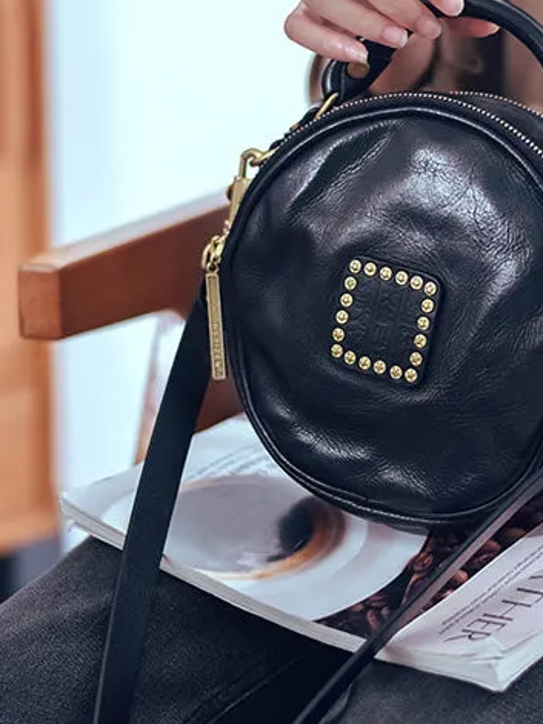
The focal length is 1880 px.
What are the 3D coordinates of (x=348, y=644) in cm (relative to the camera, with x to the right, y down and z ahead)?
(3, 11, 77)

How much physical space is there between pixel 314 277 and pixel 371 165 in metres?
0.05

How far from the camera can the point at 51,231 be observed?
1792mm

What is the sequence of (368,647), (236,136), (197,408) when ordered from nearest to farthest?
(368,647) → (197,408) → (236,136)

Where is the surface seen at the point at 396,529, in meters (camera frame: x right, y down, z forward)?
(0.06, 0.08, 0.86)

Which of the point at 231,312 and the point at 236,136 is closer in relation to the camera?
the point at 231,312

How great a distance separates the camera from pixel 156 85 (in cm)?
175

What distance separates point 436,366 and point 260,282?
95 mm

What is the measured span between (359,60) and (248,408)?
18 centimetres

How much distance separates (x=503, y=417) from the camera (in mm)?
763

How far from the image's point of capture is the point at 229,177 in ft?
5.59

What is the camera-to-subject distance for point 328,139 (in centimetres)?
81

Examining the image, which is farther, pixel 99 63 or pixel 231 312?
pixel 99 63

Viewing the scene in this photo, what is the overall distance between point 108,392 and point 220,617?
41.2 inches

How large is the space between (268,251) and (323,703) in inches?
7.6

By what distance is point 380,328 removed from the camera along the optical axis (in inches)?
30.5

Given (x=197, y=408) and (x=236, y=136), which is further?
(x=236, y=136)

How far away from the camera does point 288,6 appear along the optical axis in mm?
1618

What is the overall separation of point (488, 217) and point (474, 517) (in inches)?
5.0

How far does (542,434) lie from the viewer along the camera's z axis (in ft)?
2.51

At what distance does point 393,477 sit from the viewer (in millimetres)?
793

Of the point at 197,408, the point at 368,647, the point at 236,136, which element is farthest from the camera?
the point at 236,136

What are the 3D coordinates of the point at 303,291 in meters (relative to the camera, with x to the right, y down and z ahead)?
(0.01, -0.03, 0.80)
